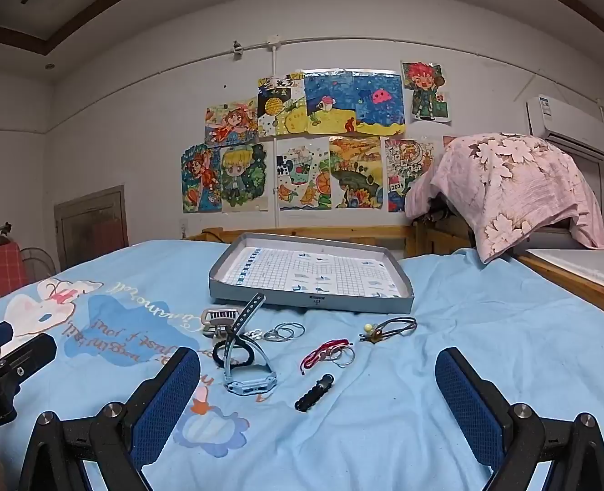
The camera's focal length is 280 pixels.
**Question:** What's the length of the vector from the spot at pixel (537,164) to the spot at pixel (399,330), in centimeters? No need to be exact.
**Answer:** about 62 cm

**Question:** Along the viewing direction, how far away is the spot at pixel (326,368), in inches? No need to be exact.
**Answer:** about 11 in

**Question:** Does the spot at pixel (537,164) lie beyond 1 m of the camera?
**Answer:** no

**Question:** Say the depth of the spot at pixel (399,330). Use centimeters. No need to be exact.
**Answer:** about 33 cm

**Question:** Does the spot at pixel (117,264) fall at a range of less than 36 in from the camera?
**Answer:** yes

